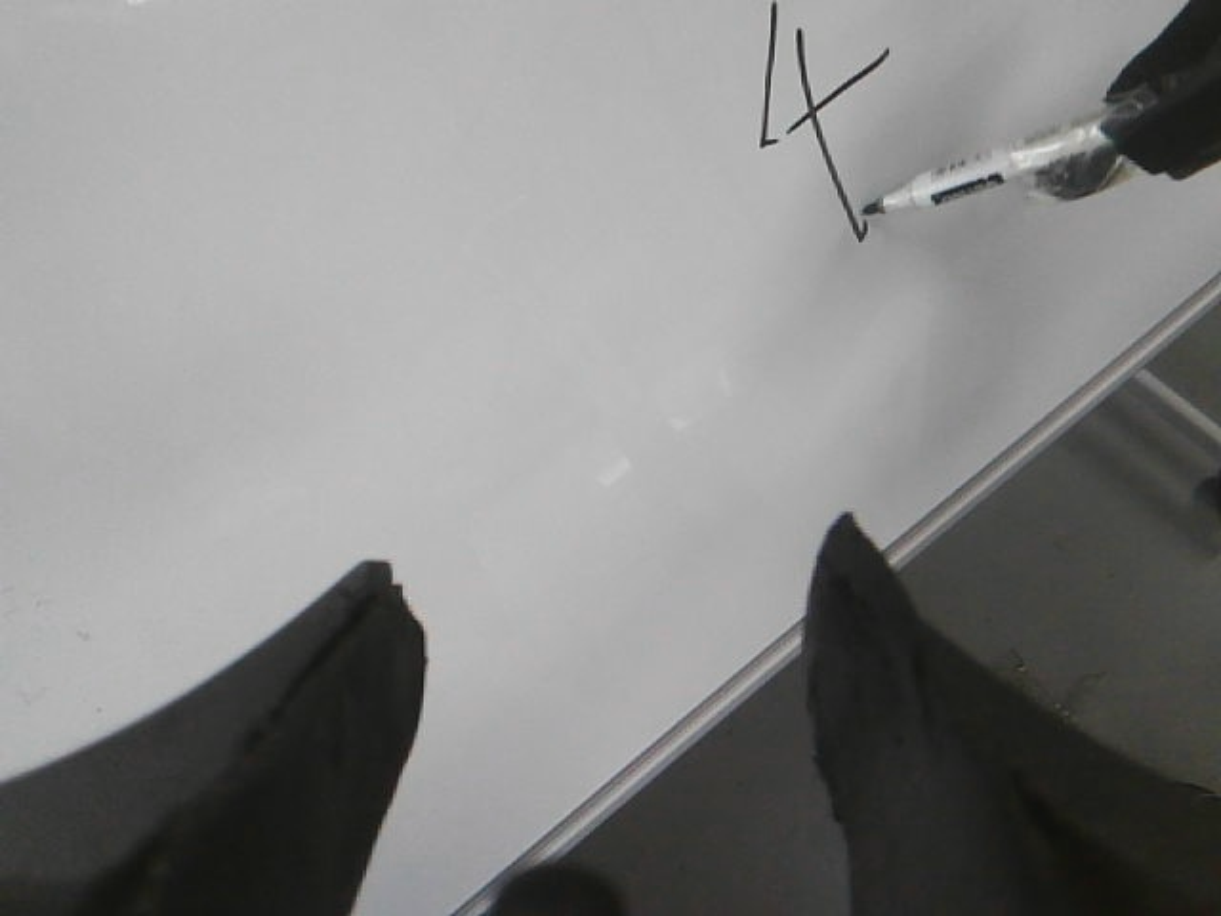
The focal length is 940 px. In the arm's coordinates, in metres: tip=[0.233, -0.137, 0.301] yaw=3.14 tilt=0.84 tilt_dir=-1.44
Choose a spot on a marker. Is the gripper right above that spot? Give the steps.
Marker: at (1071, 161)
Where the gripper would land: (717, 884)
Gap right in the image ~ 0.150 m
Gap up in the image ~ 0.225 m
Image right, in the arm's axes = (cos(yaw), sin(yaw)) = (cos(3.14), sin(3.14)) = (-1.000, 0.002)
Image up, in the arm's axes = (-sin(yaw), cos(yaw)) = (-0.002, -1.000)
Move = gap right * image right + gap up * image up = 0.150 * (-1.000, 0.002) + 0.225 * (-0.002, -1.000) = (-0.150, -0.225) m
Target = tip + move = (0.233, -0.137) + (-0.150, -0.225) = (0.083, -0.362) m
Distance to move = sqrt((-0.150)**2 + (-0.225)**2) = 0.270 m
Lined up (within 0.02 m)? 0.270 >= 0.02, so no
